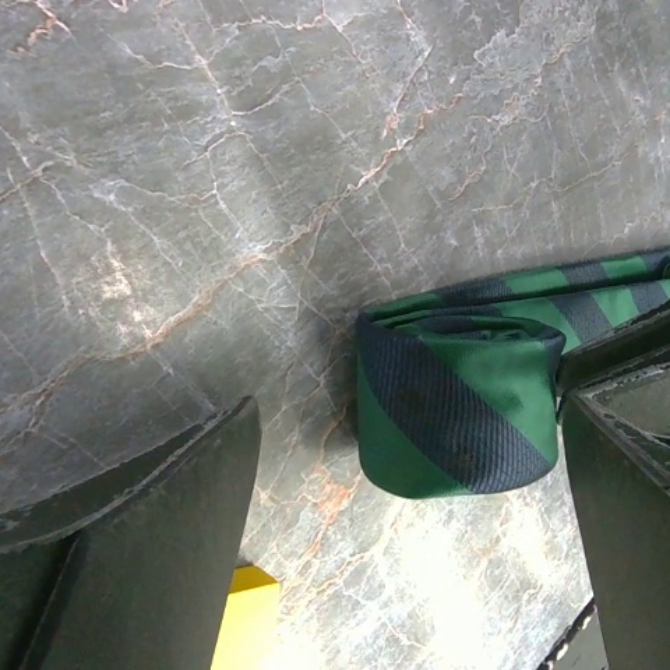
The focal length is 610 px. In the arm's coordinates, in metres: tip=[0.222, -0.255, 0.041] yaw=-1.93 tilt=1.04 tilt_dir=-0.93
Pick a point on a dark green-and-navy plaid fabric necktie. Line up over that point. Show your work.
Dark green-and-navy plaid fabric necktie: at (464, 345)
Spot straight below the gripper: (404, 410)
Offset right in the picture ≈ 0.012 m
Offset up in the picture ≈ 0.016 m
Picture right, in the arm's axes = (cos(yaw), sin(yaw)) = (cos(-1.93), sin(-1.93)) = (-0.352, -0.936)
Picture up, in the arm's axes = (-sin(yaw), cos(yaw)) = (0.936, -0.352)
Move = offset right × picture right + offset up × picture up = 0.012 × (-0.352, -0.936) + 0.016 × (0.936, -0.352) = (0.011, -0.017) m
New position = tip + move = (0.222, -0.255) + (0.011, -0.017) = (0.233, -0.272) m
Length of the move = √(0.011² + (-0.017)²) = 0.02025 m
Lined up already (within 0.02 m)? 0.02025 ≥ 0.02, so no
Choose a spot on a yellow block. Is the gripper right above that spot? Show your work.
Yellow block: at (254, 592)
Spot straight below the gripper: (404, 410)
Offset right in the picture ≈ -0.031 m
Offset up in the picture ≈ -0.044 m
Picture right, in the arm's axes = (cos(yaw), sin(yaw)) = (cos(-1.93), sin(-1.93)) = (-0.352, -0.936)
Picture up, in the arm's axes = (-sin(yaw), cos(yaw)) = (0.936, -0.352)
Move = offset right × picture right + offset up × picture up = -0.031 × (-0.352, -0.936) + (-0.044) × (0.936, -0.352) = (-0.030, 0.045) m
New position = tip + move = (0.222, -0.255) + (-0.030, 0.045) = (0.192, -0.210) m
Length of the move = √((-0.030)² + 0.045²) = 0.054 m
Lined up (within 0.02 m)? 0.054 ≥ 0.02, so no
